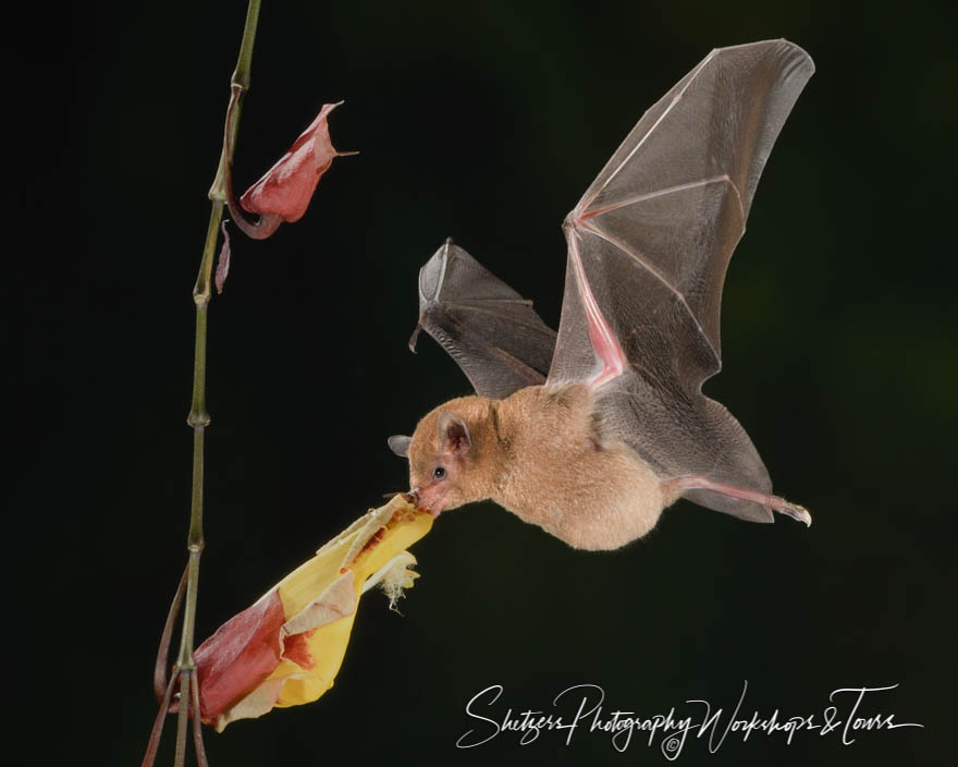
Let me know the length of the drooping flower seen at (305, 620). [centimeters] 6.5 centimeters
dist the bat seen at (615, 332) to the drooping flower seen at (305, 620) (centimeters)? 11.1 centimeters
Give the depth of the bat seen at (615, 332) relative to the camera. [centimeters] 40.6 centimeters
